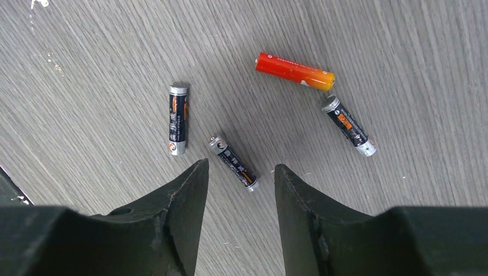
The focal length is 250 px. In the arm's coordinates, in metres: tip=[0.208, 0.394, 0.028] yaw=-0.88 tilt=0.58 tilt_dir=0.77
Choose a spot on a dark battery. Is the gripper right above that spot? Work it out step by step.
Dark battery: at (222, 149)
Spot straight below the gripper: (240, 162)
Gap right in the image ≈ -0.011 m
Gap up in the image ≈ 0.009 m
Image right, in the arm's axes = (cos(yaw), sin(yaw)) = (cos(-0.88), sin(-0.88)) = (0.637, -0.771)
Image up, in the arm's axes = (-sin(yaw), cos(yaw)) = (0.771, 0.637)
Move = gap right × image right + gap up × image up = -0.011 × (0.637, -0.771) + 0.009 × (0.771, 0.637) = (0.000, 0.014) m
New position = tip + move = (0.208, 0.394) + (0.000, 0.014) = (0.208, 0.408) m
Distance to move = √(0.000² + 0.014²) = 0.014 m
Lined up (within 0.02 m)? 0.014 < 0.02, so yes
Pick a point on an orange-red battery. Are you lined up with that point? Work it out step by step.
Orange-red battery: at (273, 65)
Spot straight below the gripper: (240, 162)
Gap right in the image ≈ 0.017 m
Gap up in the image ≈ 0.058 m
Image right, in the arm's axes = (cos(yaw), sin(yaw)) = (cos(-0.88), sin(-0.88)) = (0.637, -0.771)
Image up, in the arm's axes = (-sin(yaw), cos(yaw)) = (0.771, 0.637)
Move = gap right × image right + gap up × image up = 0.017 × (0.637, -0.771) + 0.058 × (0.771, 0.637) = (0.056, 0.024) m
New position = tip + move = (0.208, 0.394) + (0.056, 0.024) = (0.264, 0.418) m
Distance to move = √(0.056² + 0.024²) = 0.061 m
Lined up (within 0.02 m)? 0.061 ≥ 0.02, so no
